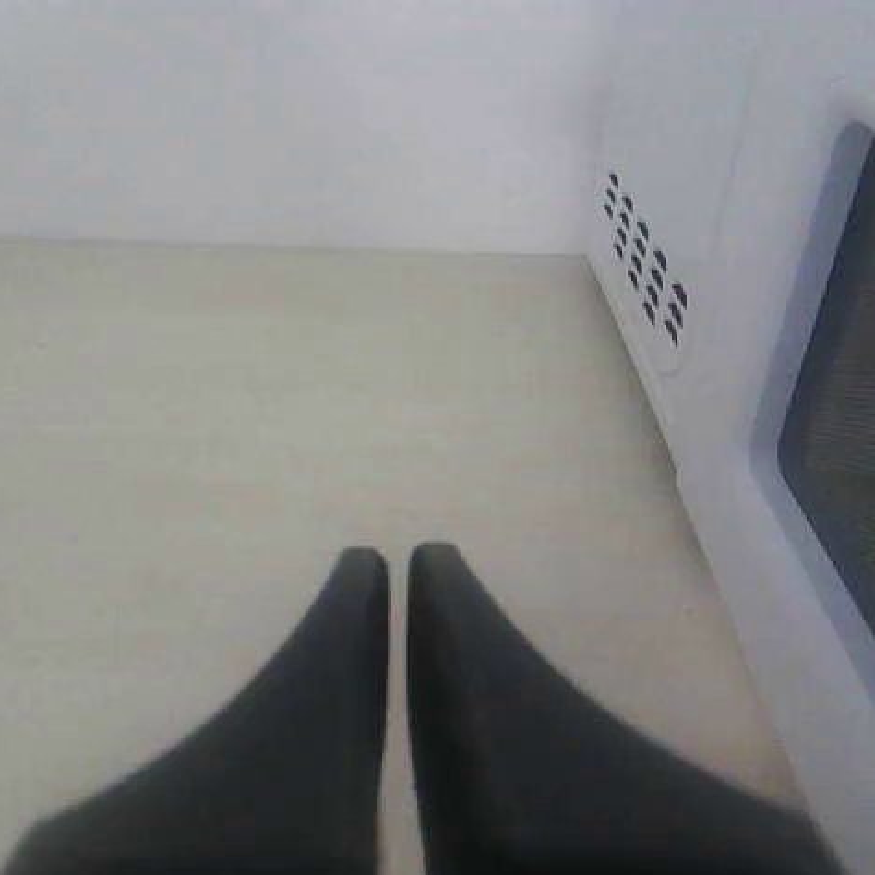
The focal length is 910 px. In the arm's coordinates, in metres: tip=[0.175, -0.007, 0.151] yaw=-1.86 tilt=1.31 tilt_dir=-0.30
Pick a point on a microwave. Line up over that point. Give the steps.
Microwave: pixel (791, 229)
Where the gripper would land: below the picture
Gap right in the picture ≈ 0.128 m
Gap up in the picture ≈ 0.197 m
Picture right, in the arm's axes = (cos(yaw), sin(yaw)) = (cos(-1.86), sin(-1.86)) = (-0.285, -0.958)
Picture up, in the arm's axes = (-sin(yaw), cos(yaw)) = (0.958, -0.285)
Move = gap right * picture right + gap up * picture up = 0.128 * (-0.285, -0.958) + 0.197 * (0.958, -0.285) = (0.152, -0.179) m
Target = tip + move = (0.175, -0.007) + (0.152, -0.179) = (0.327, -0.186) m
Length of the move = sqrt(0.152^2 + (-0.179)^2) = 0.235 m
Already lined up (within 0.02 m)? 0.235 >= 0.02, so no
